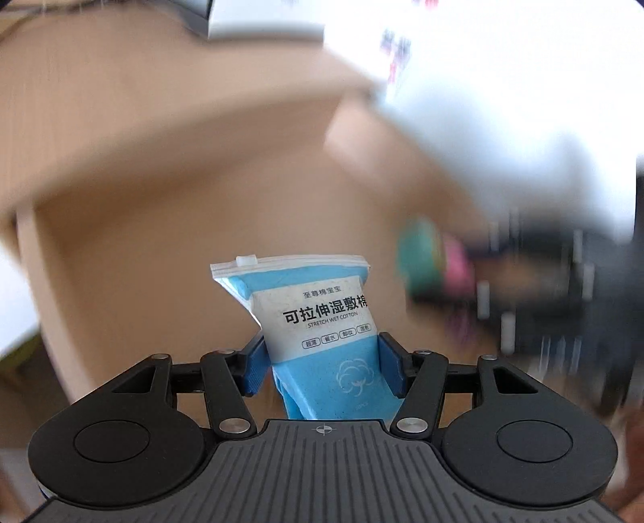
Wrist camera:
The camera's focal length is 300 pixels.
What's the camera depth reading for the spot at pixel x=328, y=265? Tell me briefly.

The depth of the spot at pixel x=328, y=265 is 0.139 m.

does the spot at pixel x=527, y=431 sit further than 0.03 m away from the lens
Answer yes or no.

Yes.

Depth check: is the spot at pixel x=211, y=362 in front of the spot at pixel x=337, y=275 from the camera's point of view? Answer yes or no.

Yes.

